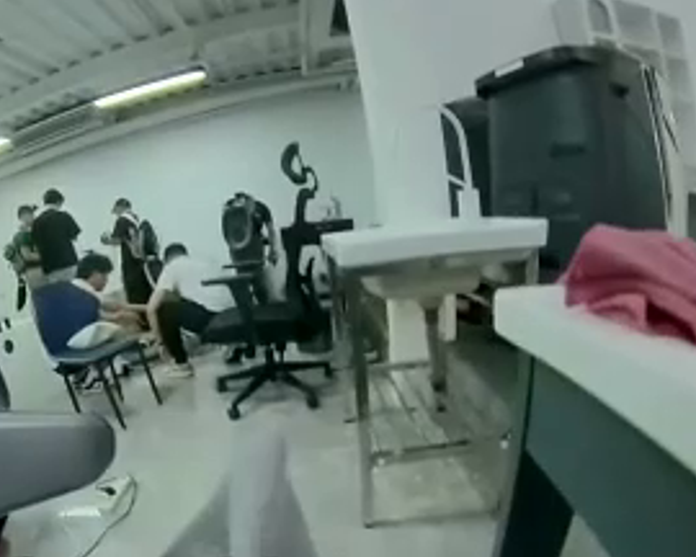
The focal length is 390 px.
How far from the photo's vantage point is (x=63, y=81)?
299.9cm

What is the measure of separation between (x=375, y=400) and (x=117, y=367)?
196.0 cm

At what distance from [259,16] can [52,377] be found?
3447 mm

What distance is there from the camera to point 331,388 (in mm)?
1923

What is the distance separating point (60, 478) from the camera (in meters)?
0.09

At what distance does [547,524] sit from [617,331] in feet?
0.65

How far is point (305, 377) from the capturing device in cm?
208.1

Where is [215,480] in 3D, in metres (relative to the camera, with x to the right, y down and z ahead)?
(-0.457, 0.715, 1.188)

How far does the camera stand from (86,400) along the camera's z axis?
1.99 m

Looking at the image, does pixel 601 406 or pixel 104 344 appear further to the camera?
pixel 104 344

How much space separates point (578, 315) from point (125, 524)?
134.8 centimetres

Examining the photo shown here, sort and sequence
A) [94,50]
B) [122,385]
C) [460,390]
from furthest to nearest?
[94,50] > [122,385] > [460,390]

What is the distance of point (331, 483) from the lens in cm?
116.1

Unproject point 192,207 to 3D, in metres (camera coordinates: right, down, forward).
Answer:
(-1.697, -0.845, 4.149)

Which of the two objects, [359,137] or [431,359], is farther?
[359,137]

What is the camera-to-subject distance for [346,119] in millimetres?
4362

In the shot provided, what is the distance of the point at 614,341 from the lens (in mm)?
172

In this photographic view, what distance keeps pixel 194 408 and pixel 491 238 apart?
162.9 cm

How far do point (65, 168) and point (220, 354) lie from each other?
10.542ft

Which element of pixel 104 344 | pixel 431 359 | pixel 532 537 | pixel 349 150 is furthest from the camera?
pixel 349 150

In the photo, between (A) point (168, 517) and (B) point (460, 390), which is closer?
(A) point (168, 517)

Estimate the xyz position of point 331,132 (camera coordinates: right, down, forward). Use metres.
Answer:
(-0.149, -1.610, 4.339)

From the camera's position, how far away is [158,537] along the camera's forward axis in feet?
2.94
